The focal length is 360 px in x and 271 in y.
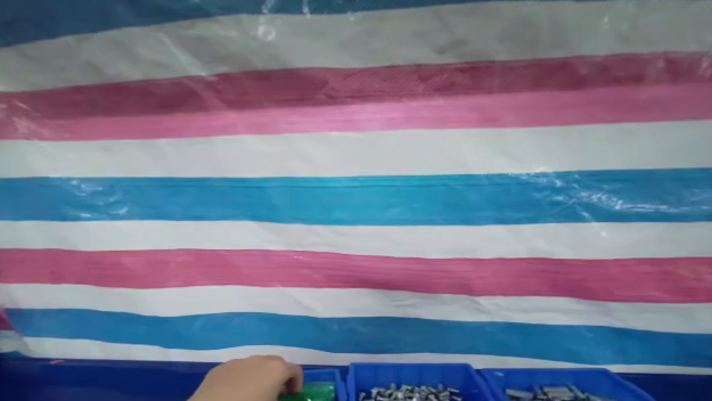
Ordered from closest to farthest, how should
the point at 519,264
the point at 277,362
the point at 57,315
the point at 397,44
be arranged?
the point at 277,362 → the point at 397,44 → the point at 519,264 → the point at 57,315

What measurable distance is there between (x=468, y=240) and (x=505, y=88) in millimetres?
203

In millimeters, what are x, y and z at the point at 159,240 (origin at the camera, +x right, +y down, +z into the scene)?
(-271, 71, 482)

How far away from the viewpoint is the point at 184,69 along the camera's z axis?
0.418 meters

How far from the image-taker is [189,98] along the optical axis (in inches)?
16.89

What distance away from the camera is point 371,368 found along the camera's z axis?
0.401 metres

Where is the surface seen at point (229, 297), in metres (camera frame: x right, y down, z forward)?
(-0.183, 0.181, 0.489)

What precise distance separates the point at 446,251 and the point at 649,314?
28.6cm

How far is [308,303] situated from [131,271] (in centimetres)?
26.6

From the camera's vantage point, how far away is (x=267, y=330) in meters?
0.492

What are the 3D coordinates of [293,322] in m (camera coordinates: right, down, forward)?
(-0.090, 0.233, 0.490)

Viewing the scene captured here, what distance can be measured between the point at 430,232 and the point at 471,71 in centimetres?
21.2

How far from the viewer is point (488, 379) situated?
366 millimetres

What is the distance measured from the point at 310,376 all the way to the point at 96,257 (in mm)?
379

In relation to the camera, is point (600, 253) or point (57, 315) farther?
point (57, 315)

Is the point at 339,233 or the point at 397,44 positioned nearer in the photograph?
the point at 397,44

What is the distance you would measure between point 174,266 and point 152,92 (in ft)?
0.921

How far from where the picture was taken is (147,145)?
45.1 cm

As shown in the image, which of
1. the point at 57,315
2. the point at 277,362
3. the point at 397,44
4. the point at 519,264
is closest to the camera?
the point at 277,362

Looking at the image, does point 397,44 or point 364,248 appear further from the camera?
point 364,248

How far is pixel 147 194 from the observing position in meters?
0.476

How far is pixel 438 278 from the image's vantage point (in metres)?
0.468

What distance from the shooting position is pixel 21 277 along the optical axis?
0.510 metres
